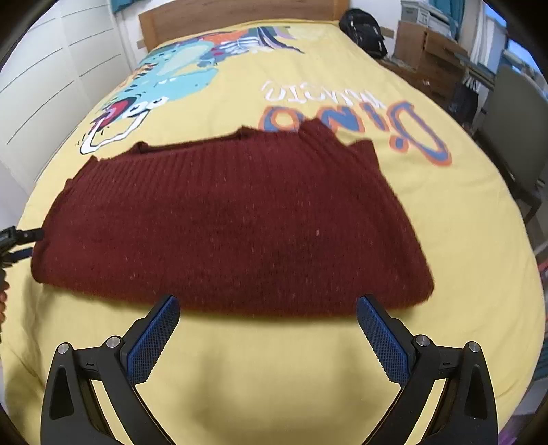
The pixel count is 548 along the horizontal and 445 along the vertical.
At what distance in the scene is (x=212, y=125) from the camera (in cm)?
31.4

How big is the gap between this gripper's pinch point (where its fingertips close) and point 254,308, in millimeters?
39

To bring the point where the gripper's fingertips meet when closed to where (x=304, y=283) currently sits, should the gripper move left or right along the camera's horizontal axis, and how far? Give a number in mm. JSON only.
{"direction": "right", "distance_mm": 26}

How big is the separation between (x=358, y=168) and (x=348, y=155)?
2.3 centimetres

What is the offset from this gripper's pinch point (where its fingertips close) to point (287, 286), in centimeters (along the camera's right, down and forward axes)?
(1.2, 0.4, 3.3)

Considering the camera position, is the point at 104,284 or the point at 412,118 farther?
the point at 412,118

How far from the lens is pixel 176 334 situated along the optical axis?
0.16 metres

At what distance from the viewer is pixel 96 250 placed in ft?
0.58

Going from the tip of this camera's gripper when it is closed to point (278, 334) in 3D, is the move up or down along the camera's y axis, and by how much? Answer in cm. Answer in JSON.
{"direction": "down", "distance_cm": 4.7}

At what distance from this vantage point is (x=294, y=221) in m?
0.19

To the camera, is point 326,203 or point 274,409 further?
point 326,203

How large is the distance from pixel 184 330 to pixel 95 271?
119 mm

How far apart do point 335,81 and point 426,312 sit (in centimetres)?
54.4

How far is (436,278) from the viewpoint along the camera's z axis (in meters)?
0.17

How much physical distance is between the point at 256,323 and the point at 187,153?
0.681 ft

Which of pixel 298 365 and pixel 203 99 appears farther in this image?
pixel 203 99

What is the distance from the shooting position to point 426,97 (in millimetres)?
432

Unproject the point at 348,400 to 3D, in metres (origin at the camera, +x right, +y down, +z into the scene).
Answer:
(0.065, 0.139, 0.127)

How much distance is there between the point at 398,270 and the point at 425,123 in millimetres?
396

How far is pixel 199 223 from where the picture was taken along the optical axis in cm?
18.8

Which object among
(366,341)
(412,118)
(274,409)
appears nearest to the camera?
(274,409)

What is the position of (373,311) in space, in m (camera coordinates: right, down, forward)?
(0.050, 0.037, 0.089)

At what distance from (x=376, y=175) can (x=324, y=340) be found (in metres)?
0.17

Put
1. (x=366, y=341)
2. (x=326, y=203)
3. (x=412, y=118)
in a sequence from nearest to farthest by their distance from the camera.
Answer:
(x=366, y=341), (x=326, y=203), (x=412, y=118)

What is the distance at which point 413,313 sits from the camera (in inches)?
6.21

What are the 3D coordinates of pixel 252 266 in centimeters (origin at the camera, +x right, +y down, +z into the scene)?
(-1.4, 2.6, 16.8)

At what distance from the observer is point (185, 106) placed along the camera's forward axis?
0.38m
